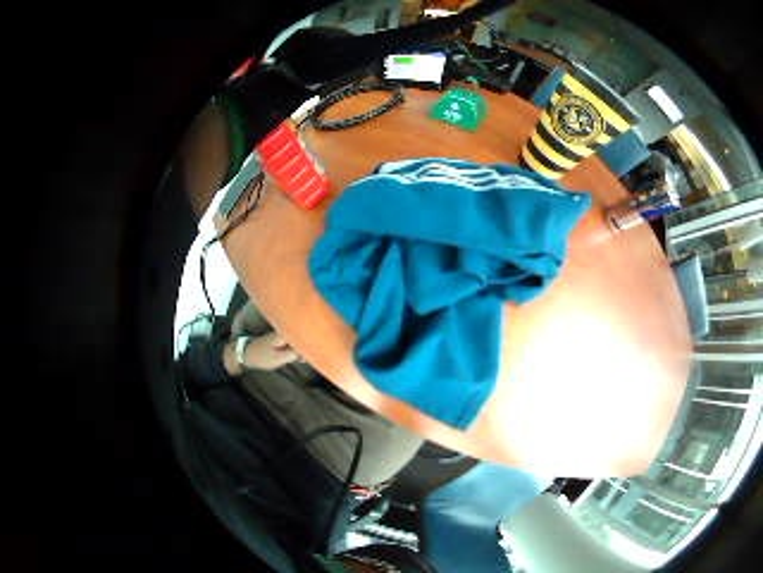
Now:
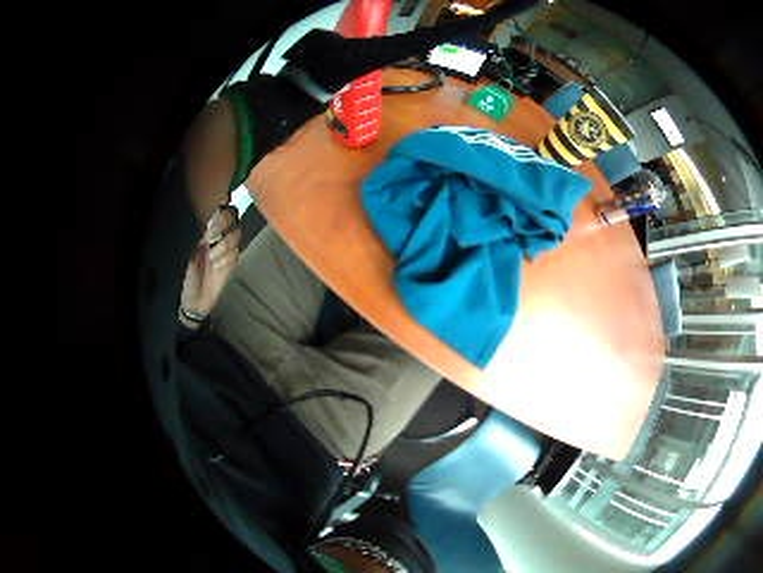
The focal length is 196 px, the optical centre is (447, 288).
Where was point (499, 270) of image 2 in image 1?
[474, 330]
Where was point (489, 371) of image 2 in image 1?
[473, 430]
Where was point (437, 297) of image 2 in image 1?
[401, 372]
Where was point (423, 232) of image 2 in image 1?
[374, 307]
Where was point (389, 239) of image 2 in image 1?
[347, 313]
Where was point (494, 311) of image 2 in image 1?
[467, 381]
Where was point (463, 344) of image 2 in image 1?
[440, 410]
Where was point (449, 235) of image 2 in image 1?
[405, 302]
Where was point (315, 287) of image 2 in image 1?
hidden
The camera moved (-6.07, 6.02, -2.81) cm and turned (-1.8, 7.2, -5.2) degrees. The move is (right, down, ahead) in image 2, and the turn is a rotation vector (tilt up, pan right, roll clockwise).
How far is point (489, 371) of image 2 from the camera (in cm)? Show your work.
Match in image 1: (473, 430)
Lens distortion: too large to triangulate
Estimated depth ≈ 22.4 cm
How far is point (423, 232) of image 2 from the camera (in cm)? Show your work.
Match in image 1: (374, 307)
Lens distortion: small
With the camera's turn undone = (374, 307) rotated by (1.8, -7.2, 5.2) degrees = (343, 294)
Shift in x = 343 - 423 = -80 px
Pixels from centre = 343 - 447 = -104 px
Depth = (focal length · move right - pixels from centre · move ahead) / shift = (196 · (-6.07) - (-104) · (-2.81)) / (-80) = (-1189.72 - 292.24) / (-80) = -1481.96 / (-80) = 18.5 cm
